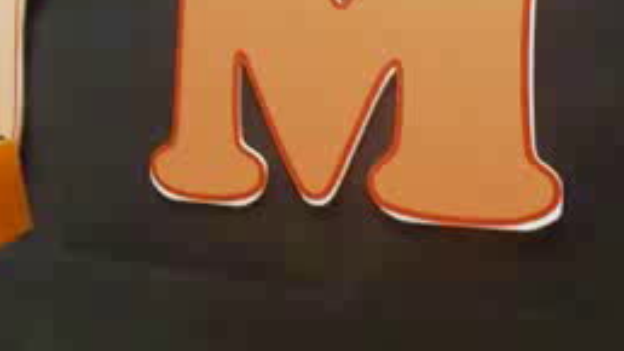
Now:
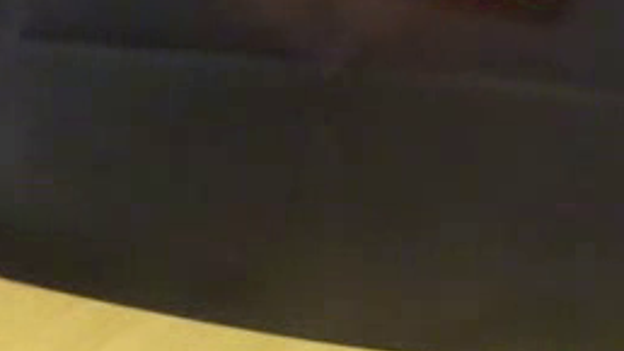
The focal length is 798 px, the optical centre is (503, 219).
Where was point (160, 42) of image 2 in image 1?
[185, 260]
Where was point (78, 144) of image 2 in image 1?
[115, 345]
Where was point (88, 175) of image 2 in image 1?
out of view
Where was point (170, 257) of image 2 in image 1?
out of view
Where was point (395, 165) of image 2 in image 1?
out of view
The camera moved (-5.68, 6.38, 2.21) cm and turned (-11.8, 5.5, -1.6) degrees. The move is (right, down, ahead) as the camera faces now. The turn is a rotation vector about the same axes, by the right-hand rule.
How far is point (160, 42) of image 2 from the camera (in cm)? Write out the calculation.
Match in image 1: (185, 260)
Lens distortion: too large to triangulate
Depth by eye ≈ 59.8 cm
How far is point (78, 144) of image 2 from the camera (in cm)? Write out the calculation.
Match in image 1: (115, 345)
Lens distortion: too large to triangulate
Depth by eye ≈ 65.5 cm
